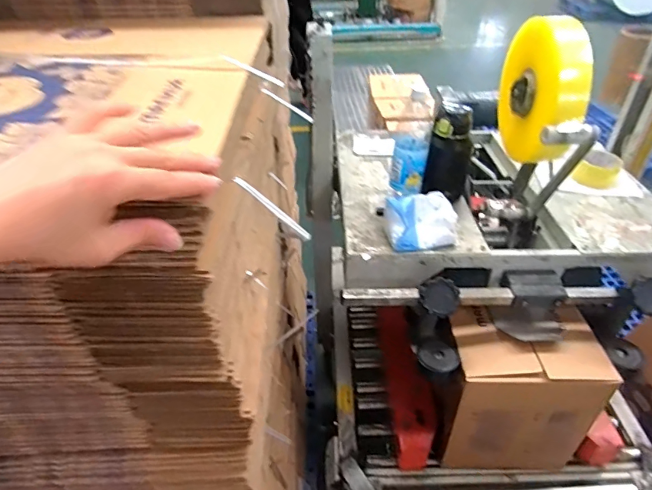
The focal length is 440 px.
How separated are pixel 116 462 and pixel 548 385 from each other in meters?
0.69

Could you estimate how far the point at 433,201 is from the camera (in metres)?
0.80

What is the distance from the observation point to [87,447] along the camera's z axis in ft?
1.92

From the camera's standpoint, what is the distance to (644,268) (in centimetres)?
84.6

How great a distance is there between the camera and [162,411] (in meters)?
0.54

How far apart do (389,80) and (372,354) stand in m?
1.47

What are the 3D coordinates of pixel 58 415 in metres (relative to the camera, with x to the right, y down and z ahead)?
(-0.324, 0.207, 0.539)

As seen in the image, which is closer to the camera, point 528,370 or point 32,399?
point 32,399

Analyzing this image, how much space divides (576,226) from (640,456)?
55.6 centimetres

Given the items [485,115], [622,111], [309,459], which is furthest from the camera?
[309,459]

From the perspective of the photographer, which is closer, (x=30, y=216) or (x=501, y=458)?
(x=30, y=216)

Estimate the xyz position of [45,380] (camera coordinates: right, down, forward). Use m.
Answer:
(-0.306, 0.148, 0.485)

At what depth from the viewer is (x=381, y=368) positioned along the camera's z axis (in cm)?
121.0

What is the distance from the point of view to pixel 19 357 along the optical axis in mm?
454

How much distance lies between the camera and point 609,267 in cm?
82.1

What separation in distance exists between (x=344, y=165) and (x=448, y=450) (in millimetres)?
664

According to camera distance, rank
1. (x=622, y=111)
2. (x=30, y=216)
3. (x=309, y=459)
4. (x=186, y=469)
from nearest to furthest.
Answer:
(x=30, y=216), (x=186, y=469), (x=622, y=111), (x=309, y=459)

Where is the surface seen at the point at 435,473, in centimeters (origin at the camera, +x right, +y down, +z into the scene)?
(23.5, 49.0, 95.6)

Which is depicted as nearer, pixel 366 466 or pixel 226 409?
pixel 226 409

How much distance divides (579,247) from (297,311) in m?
0.88

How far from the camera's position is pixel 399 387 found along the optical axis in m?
1.05

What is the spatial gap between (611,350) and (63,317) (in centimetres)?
89.3

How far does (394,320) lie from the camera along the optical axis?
4.264 feet
